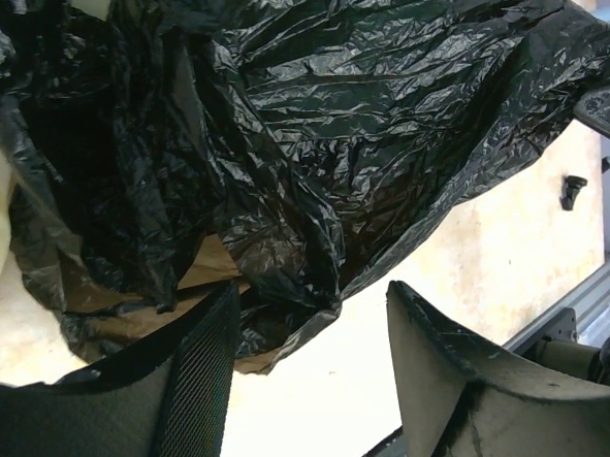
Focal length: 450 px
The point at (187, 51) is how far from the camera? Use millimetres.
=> 129 mm
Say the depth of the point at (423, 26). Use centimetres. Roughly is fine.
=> 18 cm
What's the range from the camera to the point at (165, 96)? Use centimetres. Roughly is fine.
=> 14 cm
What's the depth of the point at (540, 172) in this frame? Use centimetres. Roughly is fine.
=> 51 cm
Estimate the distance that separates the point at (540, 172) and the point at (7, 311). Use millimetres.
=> 520 mm
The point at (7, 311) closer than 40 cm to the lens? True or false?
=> true
